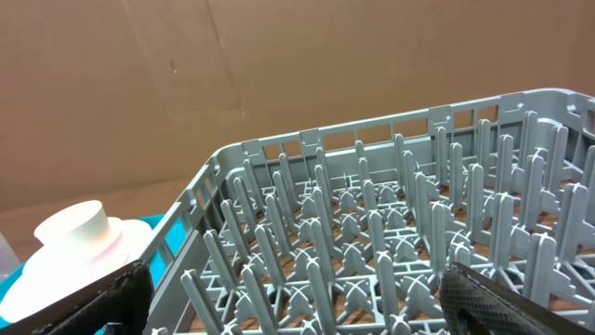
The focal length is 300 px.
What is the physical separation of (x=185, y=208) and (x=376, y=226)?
8.46 inches

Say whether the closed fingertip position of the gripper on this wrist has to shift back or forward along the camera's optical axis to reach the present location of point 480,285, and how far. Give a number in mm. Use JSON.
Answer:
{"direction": "back", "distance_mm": 19}

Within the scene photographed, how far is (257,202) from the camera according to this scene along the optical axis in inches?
18.56

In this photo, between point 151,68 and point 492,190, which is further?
point 151,68

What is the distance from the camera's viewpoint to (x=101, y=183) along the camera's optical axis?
716 mm

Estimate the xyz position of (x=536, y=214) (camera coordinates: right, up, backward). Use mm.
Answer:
(258, -52, -319)

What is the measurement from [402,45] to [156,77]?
1.507 ft

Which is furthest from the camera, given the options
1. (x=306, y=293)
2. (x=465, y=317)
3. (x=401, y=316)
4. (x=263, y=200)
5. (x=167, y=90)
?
(x=167, y=90)

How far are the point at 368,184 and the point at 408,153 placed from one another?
93 mm

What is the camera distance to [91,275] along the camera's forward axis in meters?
0.370

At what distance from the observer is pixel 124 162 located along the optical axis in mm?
681

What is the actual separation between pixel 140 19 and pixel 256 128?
0.283 metres

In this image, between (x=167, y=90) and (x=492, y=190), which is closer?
(x=492, y=190)

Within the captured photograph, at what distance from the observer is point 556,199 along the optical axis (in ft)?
1.132

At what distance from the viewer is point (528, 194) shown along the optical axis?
312mm

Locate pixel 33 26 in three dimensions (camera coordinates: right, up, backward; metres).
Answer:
(-0.488, 0.261, -0.560)

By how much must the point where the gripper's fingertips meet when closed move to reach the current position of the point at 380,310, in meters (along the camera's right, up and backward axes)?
(0.078, -0.095, -0.176)

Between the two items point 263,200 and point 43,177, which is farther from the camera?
point 43,177

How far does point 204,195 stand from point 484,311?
1.205 feet

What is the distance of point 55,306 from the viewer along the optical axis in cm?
6.4

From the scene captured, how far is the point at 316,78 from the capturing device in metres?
0.556

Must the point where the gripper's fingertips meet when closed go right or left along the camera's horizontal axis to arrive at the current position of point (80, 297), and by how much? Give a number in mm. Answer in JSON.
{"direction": "left", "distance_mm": 49}

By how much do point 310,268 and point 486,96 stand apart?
19.75 inches

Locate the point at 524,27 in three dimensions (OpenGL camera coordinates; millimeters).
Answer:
(376, 226, -488)

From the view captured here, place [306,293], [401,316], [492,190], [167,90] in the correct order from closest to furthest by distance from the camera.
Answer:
[401,316] → [306,293] → [492,190] → [167,90]

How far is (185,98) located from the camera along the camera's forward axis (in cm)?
59.6

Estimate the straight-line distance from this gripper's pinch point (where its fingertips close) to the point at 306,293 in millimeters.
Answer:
218
